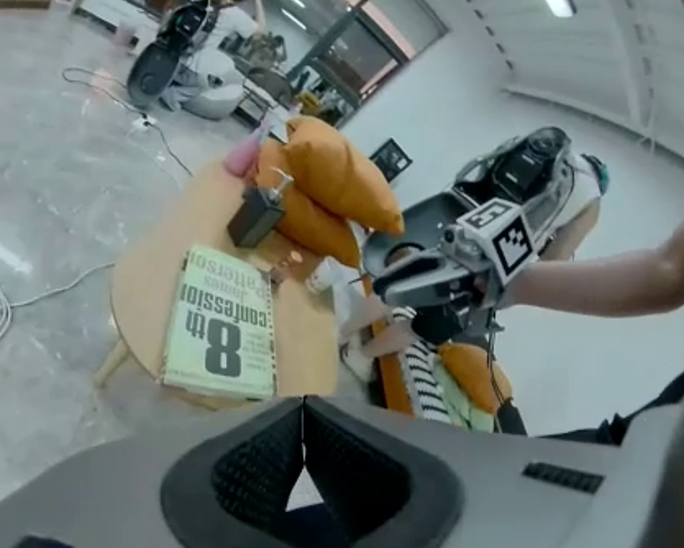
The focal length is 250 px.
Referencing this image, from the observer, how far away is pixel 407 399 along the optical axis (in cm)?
106.5

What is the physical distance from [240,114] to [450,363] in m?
3.194

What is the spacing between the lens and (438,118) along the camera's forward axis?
277.7 cm

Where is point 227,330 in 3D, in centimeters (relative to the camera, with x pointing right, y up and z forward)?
(-17.4, -8.7, 34.6)

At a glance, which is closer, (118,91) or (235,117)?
(118,91)

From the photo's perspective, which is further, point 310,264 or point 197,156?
point 197,156

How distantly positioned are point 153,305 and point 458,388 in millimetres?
1253

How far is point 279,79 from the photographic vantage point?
8.334 feet

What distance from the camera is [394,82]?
2.901 meters

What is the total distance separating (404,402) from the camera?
1.067 m

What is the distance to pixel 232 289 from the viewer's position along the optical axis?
40.1 centimetres

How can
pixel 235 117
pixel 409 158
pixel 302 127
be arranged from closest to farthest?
1. pixel 302 127
2. pixel 235 117
3. pixel 409 158

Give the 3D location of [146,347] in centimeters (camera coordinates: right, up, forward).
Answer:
(-24.9, -9.5, 25.2)

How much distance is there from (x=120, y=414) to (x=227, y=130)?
2525 millimetres

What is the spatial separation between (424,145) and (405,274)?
314.5 cm

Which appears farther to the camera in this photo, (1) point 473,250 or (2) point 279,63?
(2) point 279,63

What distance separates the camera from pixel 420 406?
100.5cm

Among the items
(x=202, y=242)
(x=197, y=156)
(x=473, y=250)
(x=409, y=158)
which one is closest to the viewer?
(x=473, y=250)

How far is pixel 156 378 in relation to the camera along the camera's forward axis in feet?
0.797

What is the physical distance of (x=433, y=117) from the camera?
2793 mm

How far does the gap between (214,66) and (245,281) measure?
8.863 ft

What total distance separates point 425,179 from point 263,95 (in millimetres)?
2126

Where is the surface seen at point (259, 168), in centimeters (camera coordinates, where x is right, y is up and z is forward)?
(-23.9, 32.2, 68.6)
